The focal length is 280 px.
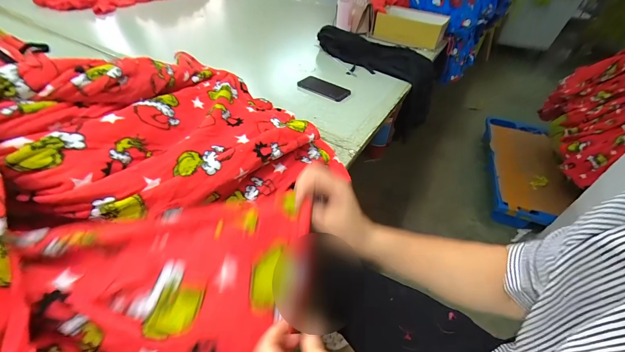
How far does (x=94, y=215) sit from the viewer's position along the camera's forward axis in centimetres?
33.9

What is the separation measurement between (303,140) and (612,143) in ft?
5.079

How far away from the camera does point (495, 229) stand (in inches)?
61.17

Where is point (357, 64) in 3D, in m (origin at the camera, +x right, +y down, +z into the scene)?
(0.177, -0.436, 1.073)

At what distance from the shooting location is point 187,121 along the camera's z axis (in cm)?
47.4

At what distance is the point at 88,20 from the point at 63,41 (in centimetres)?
24.4

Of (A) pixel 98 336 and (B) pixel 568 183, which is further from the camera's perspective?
(B) pixel 568 183

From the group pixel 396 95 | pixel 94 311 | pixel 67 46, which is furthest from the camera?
pixel 67 46

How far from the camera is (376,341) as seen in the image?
45.4cm

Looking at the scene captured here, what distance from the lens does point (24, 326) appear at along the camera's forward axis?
0.738 ft

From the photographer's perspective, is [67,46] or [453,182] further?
[453,182]

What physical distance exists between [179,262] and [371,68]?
95.5cm

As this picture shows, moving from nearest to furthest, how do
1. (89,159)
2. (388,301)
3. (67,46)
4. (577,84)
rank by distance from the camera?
(89,159)
(388,301)
(67,46)
(577,84)

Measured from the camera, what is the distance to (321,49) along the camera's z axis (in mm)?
1139

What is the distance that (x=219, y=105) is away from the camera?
500 mm

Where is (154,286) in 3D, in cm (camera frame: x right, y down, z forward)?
(-16.5, 11.5, 28.7)

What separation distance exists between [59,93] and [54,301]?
0.253 meters

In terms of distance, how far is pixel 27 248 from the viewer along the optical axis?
276 millimetres

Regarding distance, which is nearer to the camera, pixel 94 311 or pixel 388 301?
pixel 94 311

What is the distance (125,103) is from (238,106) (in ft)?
0.639

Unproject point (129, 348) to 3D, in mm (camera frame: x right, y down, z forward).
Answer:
(-182, 171, 274)

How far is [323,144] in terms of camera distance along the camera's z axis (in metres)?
0.592

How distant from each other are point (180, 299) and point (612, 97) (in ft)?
6.342
